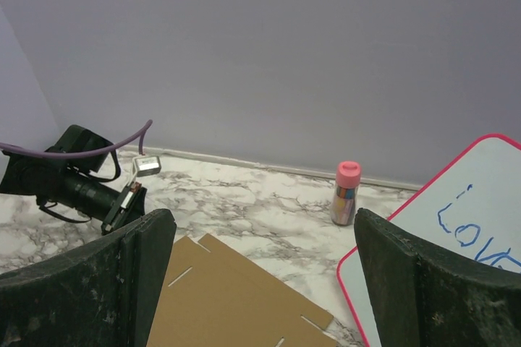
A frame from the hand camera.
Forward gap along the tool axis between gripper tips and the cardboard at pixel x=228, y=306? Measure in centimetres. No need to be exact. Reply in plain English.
That'd be 7 cm.
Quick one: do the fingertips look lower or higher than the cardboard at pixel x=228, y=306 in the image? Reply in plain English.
In the image, the fingertips appear higher than the cardboard at pixel x=228, y=306.
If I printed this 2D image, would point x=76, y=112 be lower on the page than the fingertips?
No.
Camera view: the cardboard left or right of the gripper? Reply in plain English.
Looks like left.
